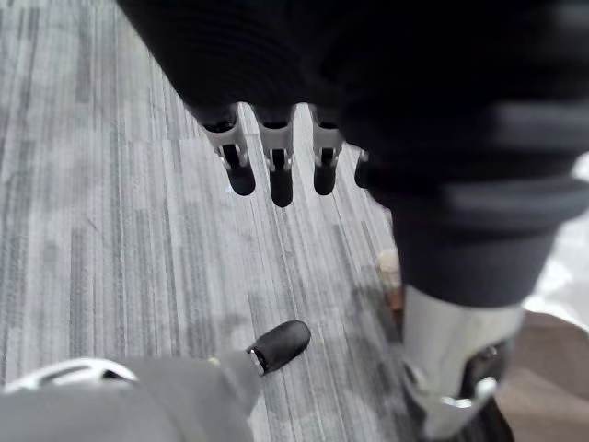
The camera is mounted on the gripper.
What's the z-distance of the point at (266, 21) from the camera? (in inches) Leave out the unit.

2.1

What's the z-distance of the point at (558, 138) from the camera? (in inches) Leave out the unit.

2.9

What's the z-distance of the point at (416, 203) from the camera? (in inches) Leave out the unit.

3.9

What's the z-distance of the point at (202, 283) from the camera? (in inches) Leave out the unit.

23.7

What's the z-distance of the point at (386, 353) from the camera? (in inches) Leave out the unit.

24.2

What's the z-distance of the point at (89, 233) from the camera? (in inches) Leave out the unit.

23.9

